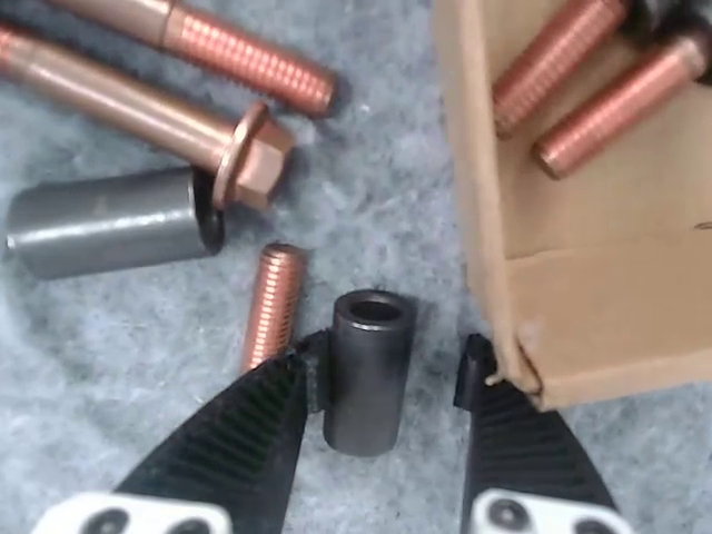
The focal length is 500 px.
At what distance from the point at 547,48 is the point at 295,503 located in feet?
0.417

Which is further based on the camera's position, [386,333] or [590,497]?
[386,333]

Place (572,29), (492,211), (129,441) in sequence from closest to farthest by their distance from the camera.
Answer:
(492,211)
(572,29)
(129,441)

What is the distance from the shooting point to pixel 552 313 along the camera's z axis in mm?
97

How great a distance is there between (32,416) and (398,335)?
0.302 ft

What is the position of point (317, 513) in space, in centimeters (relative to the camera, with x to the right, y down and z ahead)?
(-1.4, 6.9, 14.1)

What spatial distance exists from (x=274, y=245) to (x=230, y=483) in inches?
1.94

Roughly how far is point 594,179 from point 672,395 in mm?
66

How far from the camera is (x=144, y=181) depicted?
0.098 m

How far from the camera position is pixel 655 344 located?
3.39 inches

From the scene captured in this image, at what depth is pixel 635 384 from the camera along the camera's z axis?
0.084 m

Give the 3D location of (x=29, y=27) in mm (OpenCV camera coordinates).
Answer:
(-65, -46, 95)

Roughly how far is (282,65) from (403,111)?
0.085 feet

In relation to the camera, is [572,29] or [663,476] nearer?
[572,29]

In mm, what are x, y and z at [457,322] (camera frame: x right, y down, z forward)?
(22, 13, 122)

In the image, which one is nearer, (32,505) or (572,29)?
(572,29)

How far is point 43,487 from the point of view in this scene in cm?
13.0

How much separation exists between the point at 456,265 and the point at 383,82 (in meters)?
0.043

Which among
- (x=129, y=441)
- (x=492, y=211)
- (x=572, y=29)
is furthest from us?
(x=129, y=441)

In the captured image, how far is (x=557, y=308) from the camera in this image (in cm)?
9.8

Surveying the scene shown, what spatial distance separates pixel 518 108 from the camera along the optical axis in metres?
0.096

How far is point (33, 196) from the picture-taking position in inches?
3.91

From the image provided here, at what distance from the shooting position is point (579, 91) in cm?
10.4
